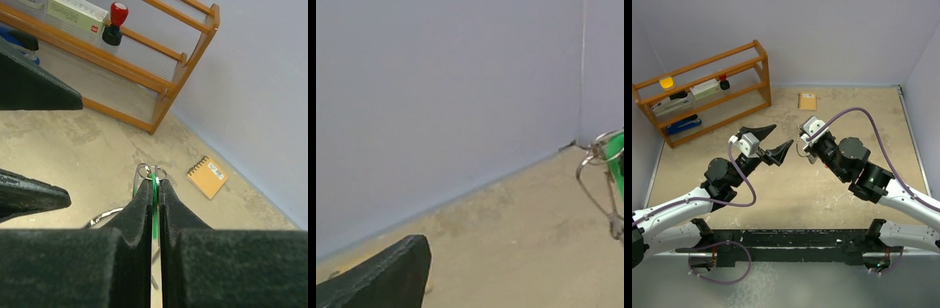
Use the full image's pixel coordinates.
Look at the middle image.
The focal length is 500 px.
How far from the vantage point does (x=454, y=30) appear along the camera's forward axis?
0.745 metres

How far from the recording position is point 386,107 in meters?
0.722

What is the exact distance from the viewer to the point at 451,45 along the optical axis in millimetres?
752

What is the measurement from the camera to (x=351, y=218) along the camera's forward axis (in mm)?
745

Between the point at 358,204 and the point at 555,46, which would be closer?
the point at 358,204

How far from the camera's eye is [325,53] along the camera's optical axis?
0.652 metres

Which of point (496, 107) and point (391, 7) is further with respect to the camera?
point (496, 107)

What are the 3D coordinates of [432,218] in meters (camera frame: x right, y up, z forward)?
(-0.053, -0.096, 0.765)

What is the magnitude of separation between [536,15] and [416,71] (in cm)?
23.4

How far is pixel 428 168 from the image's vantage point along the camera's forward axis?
79.8 cm

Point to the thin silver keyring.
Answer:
(598, 186)

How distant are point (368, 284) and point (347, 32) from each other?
1.943 ft

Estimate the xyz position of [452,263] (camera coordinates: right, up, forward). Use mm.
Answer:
(-21, -143, 665)

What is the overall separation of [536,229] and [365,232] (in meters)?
0.244

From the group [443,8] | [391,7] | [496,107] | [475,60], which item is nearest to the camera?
[391,7]

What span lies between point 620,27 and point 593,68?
0.339ft

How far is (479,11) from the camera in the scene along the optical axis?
76.1 centimetres

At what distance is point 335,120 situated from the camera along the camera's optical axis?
2.251 ft
